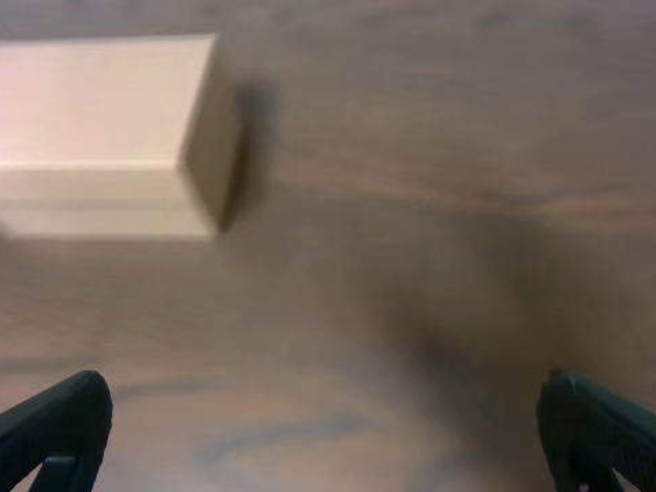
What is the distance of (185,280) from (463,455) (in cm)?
23.9

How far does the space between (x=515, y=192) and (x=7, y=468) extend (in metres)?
0.384

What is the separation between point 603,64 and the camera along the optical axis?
447mm

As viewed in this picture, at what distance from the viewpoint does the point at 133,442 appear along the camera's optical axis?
0.298 metres

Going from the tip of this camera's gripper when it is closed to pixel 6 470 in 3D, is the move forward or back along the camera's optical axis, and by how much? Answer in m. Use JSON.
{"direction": "back", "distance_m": 0.030}

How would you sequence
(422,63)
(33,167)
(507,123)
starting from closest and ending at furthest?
(33,167)
(507,123)
(422,63)

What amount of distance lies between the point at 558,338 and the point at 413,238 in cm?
12.7

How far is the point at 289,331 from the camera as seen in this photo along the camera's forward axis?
13.01 inches

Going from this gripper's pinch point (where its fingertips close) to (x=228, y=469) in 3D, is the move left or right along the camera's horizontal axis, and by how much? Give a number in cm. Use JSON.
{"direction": "left", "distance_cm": 6.2}

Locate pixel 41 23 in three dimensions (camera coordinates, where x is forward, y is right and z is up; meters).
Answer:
(0.551, -0.364, 0.282)

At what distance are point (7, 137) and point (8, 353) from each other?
163 mm

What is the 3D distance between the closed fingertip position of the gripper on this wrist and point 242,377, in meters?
0.235

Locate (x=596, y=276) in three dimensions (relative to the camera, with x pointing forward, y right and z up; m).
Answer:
(0.336, 0.203, -0.023)

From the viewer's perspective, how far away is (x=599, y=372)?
30.2 cm

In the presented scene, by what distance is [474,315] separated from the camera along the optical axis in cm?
32.7

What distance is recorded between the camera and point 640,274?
0.334 meters

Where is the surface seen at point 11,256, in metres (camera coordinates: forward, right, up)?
(0.378, -0.276, -0.009)

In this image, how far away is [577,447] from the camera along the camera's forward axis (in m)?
0.084

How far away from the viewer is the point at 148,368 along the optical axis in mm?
322

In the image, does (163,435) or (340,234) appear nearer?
(163,435)

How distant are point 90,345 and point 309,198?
0.687 ft

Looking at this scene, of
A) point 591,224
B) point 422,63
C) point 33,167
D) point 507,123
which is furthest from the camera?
point 422,63

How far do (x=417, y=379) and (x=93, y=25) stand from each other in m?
0.561

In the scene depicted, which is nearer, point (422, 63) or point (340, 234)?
point (340, 234)

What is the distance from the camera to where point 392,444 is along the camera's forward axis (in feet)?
0.942

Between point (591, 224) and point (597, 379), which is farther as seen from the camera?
point (591, 224)

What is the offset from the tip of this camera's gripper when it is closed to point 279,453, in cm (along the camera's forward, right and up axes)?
(19.4, -3.0, -10.1)
